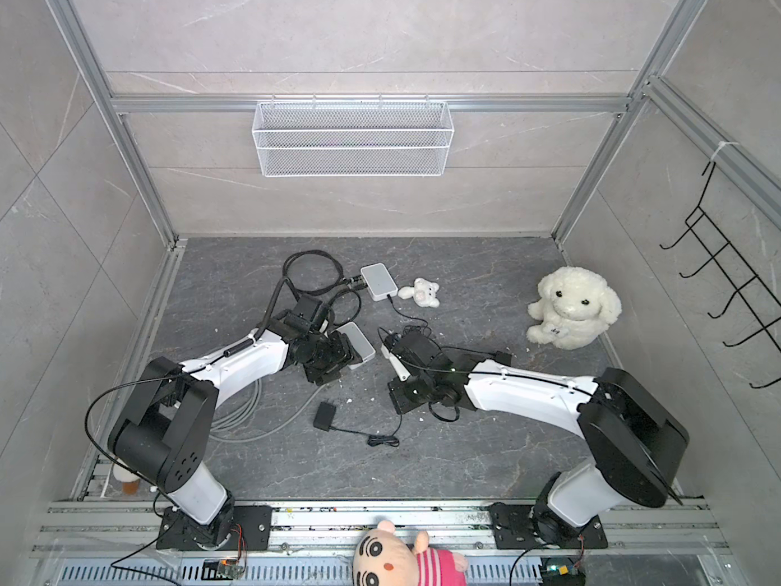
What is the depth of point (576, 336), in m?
0.951
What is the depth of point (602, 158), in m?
1.041
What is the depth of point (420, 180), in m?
1.118
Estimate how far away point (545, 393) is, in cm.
52.1
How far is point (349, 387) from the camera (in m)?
0.930
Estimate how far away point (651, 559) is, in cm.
72.3
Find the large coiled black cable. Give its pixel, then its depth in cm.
(299, 254), 117.3 cm
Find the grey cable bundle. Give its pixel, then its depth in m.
(259, 388), 0.913 m
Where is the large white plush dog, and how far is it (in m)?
(573, 309), 0.869 m
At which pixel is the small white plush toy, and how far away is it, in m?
(423, 292), 1.052 m
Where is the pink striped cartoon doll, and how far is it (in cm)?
(387, 553), 65.9 cm
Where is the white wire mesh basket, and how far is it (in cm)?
(384, 143), 96.2 cm
